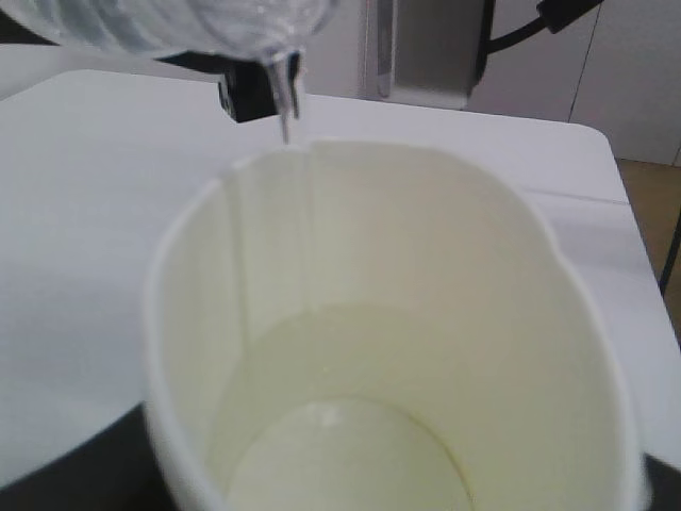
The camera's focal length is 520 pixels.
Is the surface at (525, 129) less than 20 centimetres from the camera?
No.
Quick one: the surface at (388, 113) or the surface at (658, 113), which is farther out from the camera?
surface at (658, 113)
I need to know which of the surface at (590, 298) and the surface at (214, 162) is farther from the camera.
surface at (214, 162)
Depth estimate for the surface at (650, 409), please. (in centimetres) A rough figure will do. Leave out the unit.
23
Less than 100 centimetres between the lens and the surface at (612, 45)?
No.
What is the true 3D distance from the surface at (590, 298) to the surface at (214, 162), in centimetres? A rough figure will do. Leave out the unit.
28
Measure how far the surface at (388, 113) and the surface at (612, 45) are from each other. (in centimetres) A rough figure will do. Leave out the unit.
154
